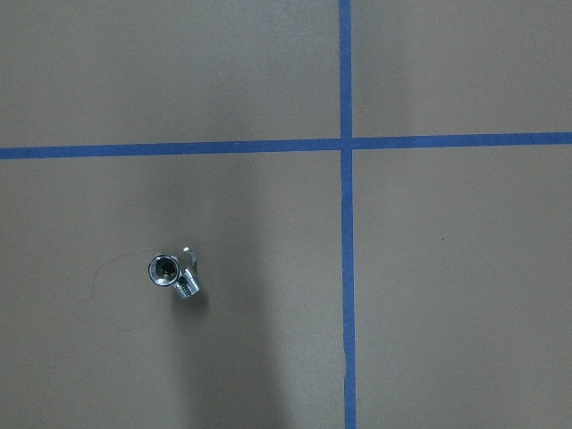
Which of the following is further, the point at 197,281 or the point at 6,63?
the point at 6,63

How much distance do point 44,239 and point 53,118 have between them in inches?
4.31

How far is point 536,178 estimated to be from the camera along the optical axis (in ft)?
1.157

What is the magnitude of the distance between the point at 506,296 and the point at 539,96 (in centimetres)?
17.3

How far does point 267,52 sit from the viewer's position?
35.8 centimetres

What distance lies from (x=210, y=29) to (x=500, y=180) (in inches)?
11.12

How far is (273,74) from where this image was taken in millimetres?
359

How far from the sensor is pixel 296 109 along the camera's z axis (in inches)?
14.14

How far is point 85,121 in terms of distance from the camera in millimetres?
368

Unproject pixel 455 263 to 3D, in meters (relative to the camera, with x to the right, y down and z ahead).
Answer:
(0.148, 0.044, 0.359)

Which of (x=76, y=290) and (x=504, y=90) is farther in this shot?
(x=76, y=290)

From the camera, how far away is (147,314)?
37.4cm

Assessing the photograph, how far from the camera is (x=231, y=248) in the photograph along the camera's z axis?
14.47 inches

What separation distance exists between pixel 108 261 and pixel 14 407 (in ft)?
0.548

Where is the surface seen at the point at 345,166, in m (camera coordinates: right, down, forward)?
(0.052, -0.040, 0.359)

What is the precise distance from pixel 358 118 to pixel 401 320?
0.594 ft

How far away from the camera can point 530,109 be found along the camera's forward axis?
35.0 centimetres

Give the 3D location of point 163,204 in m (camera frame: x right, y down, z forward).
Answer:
(-0.110, -0.008, 0.368)

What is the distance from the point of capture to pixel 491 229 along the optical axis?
35.7cm

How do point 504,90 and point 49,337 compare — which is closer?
point 504,90

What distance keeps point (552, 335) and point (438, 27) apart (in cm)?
28.5
